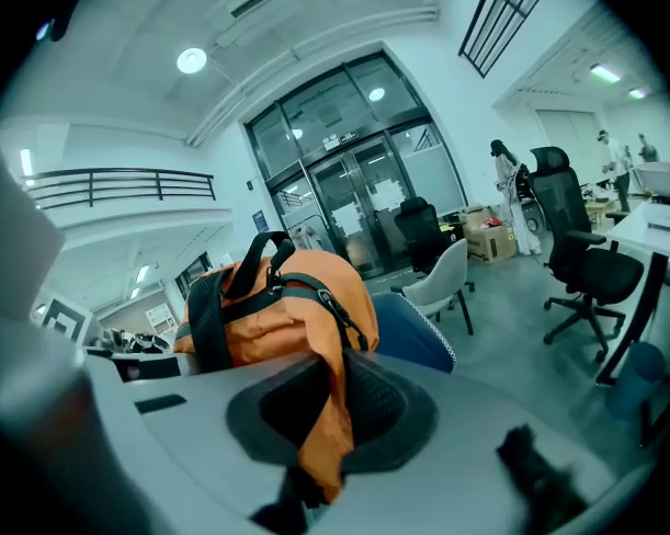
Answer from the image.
Find the depth of the blue chair located at [416, 329]. Use m. Answer: I'd say 0.39 m.
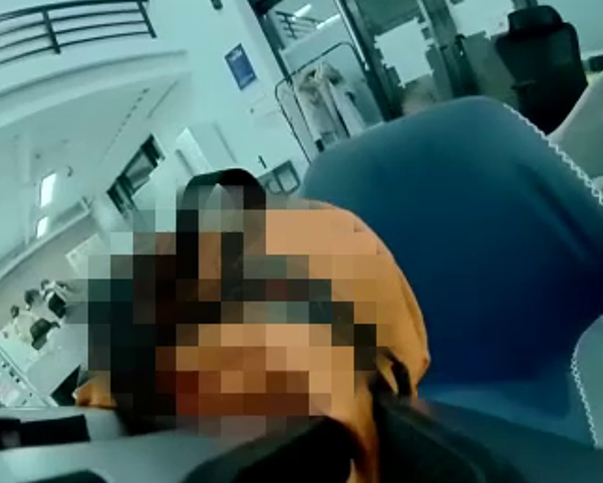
Find the depth of the spot at [287, 62]. Use m. Answer: I'd say 3.11 m.
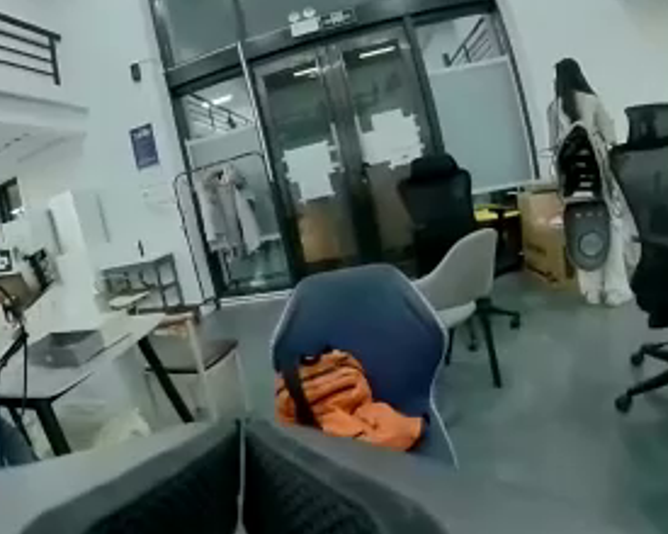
Find the depth of the bag located at [346, 396]. Use m. Answer: I'd say 0.93 m.
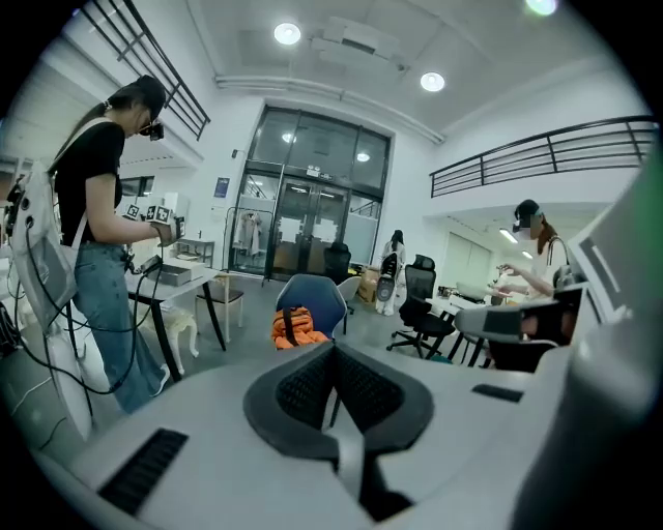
Find the depth of the chair located at [316, 299]. Use m. Answer: I'd say 1.00 m.
